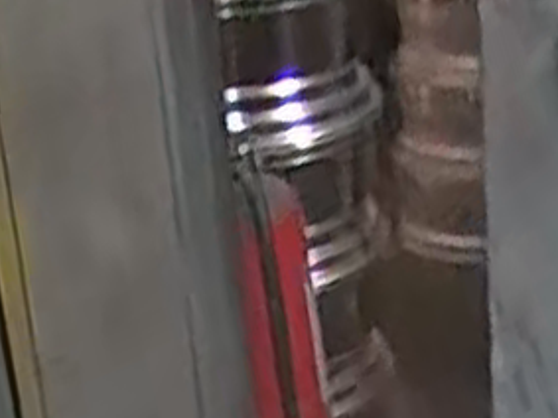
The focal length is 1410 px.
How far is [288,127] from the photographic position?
1952 mm

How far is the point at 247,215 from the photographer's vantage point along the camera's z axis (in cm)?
160.9

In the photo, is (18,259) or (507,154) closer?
(507,154)

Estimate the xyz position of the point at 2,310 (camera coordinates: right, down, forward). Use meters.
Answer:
(-0.329, 0.121, 1.685)

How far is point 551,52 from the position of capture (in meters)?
0.95

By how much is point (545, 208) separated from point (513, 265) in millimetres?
58

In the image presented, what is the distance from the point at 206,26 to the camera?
143.4cm

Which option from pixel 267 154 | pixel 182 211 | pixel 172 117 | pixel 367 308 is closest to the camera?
pixel 172 117

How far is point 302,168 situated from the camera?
76.48 inches

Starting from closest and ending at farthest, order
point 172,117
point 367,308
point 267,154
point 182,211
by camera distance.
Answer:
point 172,117 < point 182,211 < point 267,154 < point 367,308

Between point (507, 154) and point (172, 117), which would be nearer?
point (507, 154)

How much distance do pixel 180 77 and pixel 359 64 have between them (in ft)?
1.69

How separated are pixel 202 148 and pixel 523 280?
562 mm

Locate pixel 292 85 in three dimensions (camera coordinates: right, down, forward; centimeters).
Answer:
(1.9, -17.0, 194.3)

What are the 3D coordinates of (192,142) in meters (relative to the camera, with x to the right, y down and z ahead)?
(-0.094, -0.072, 1.531)

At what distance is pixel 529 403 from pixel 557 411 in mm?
26

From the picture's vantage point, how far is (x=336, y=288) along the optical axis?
207.8cm

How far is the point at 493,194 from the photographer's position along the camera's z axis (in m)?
1.05

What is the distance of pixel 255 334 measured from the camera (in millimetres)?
1726

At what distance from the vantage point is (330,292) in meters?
2.06

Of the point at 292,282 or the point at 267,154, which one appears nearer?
the point at 292,282

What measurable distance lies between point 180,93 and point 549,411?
0.58m

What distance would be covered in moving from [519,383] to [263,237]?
1.874 ft
